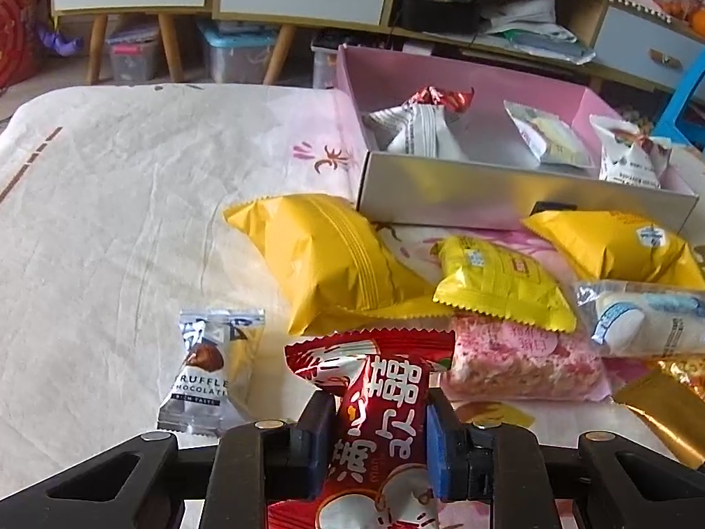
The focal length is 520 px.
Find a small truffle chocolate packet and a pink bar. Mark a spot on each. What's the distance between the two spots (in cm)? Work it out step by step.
Small truffle chocolate packet: at (209, 373), depth ≈ 19.5 cm
Pink bar: at (523, 366), depth ≈ 21.9 cm
Gap across the image ≈ 12.9 cm
Depth gap = 21.9 - 19.5 = 2.4 cm
Distance = sqrt(gap across the image^2 + depth gap^2) = sqrt(12.9^2 + 2.4^2) = 13.1 cm
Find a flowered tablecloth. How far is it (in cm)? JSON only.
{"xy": [35, 247], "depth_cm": 24.3}
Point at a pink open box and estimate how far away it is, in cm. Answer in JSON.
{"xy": [523, 195], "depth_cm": 30.9}
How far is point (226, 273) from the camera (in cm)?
25.9
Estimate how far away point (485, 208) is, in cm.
31.2
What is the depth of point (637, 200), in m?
0.32
